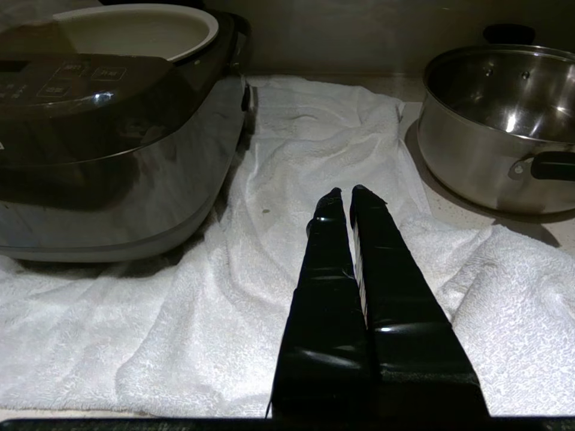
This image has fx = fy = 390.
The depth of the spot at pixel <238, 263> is 388 mm.
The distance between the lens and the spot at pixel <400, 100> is 600 mm.
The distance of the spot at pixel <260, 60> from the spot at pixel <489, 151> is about 427 mm.
